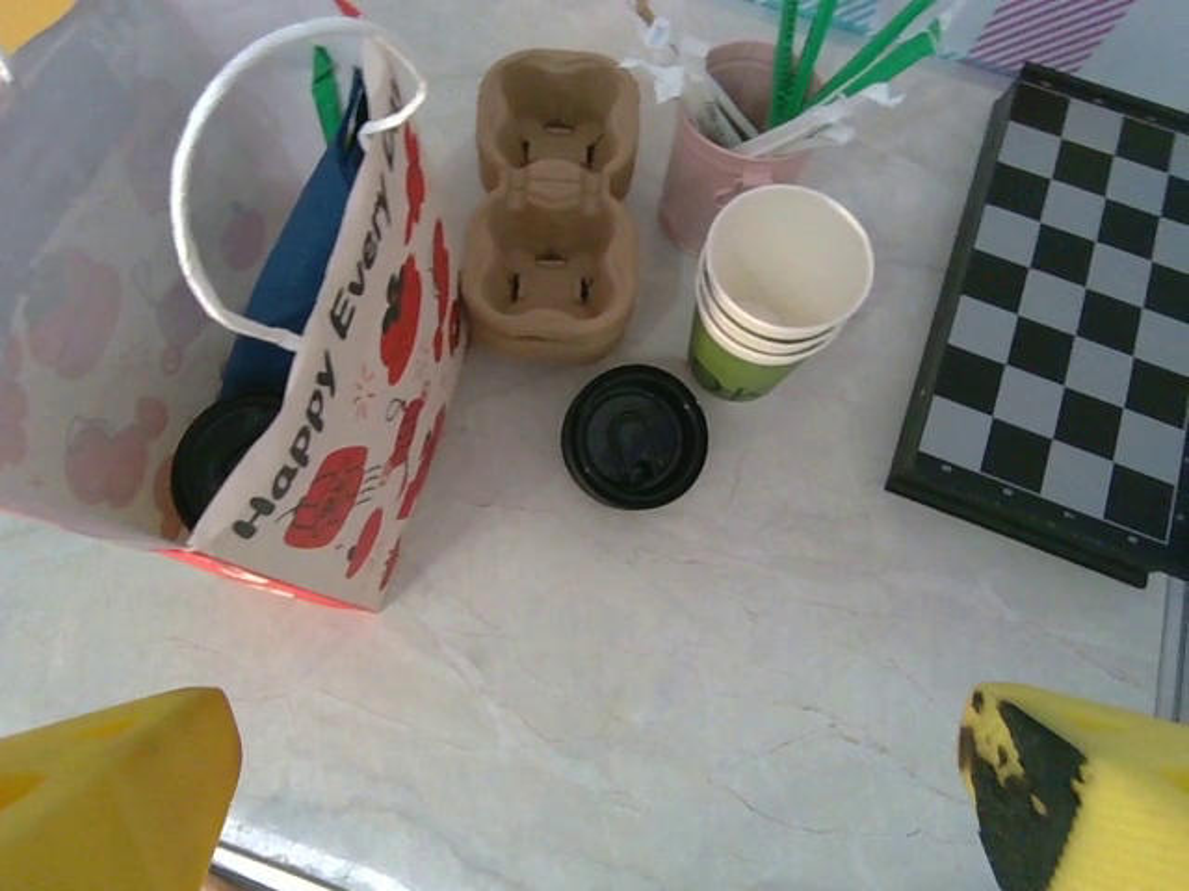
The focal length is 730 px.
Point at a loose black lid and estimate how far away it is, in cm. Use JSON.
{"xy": [634, 435], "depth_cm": 47.1}
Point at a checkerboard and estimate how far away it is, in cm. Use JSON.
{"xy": [1069, 335], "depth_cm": 48.8}
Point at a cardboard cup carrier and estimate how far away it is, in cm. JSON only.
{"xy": [552, 205], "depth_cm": 46.1}
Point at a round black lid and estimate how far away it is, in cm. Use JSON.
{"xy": [220, 453], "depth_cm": 36.1}
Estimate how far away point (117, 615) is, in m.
0.453
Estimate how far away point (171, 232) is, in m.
0.353
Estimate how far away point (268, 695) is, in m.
0.443
